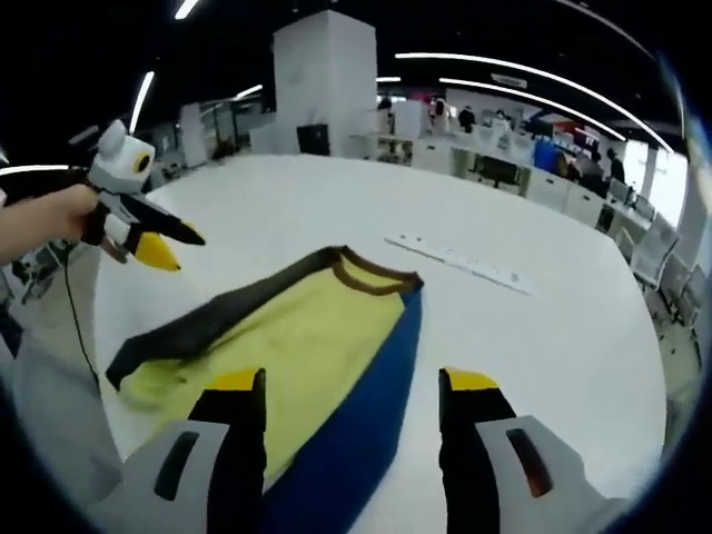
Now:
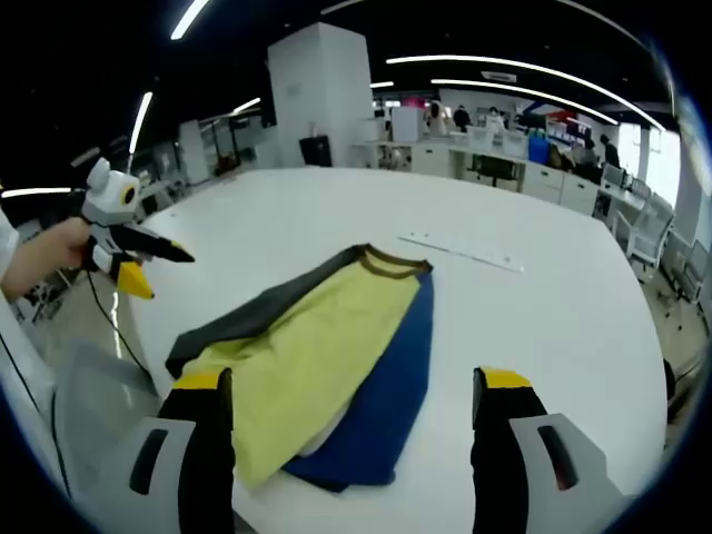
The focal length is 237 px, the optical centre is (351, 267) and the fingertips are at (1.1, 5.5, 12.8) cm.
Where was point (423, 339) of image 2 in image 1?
[403, 375]
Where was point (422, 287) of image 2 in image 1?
[407, 308]
